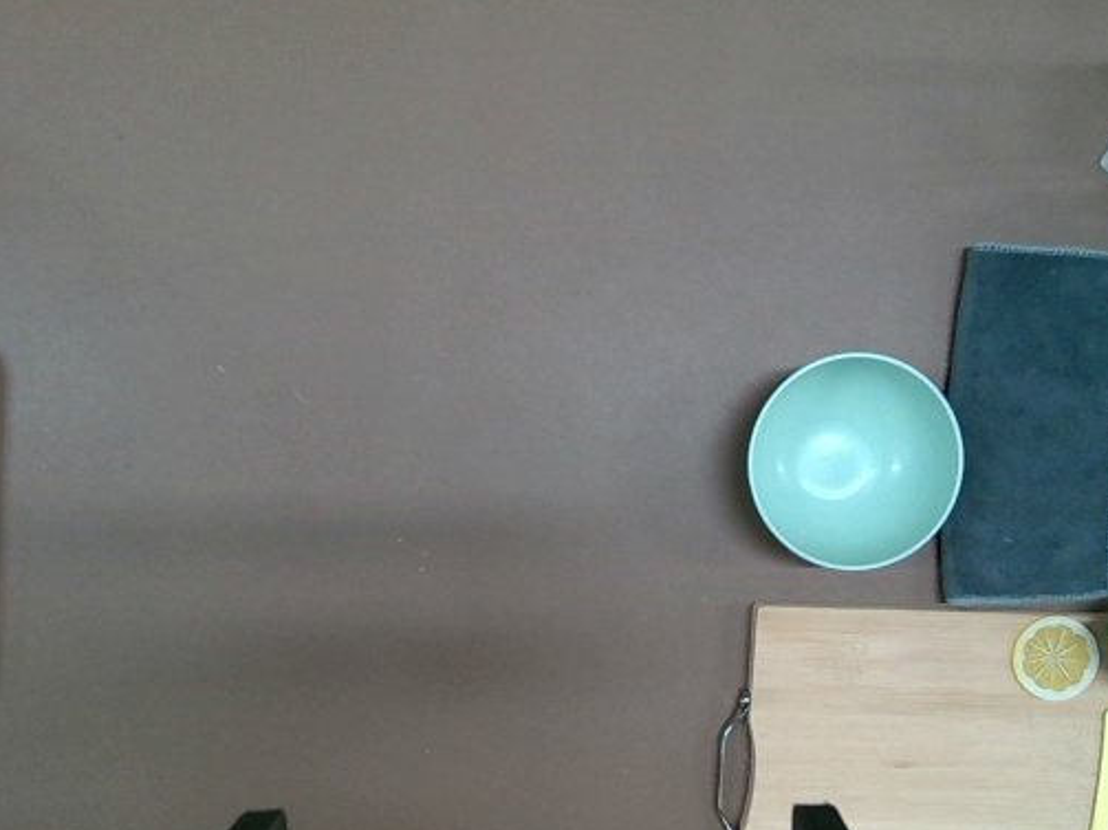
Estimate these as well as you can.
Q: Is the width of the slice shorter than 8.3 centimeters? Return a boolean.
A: True
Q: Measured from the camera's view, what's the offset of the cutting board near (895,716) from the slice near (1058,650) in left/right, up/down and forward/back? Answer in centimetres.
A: Left by 10.9 centimeters, down by 4.5 centimeters, forward by 0.4 centimeters.
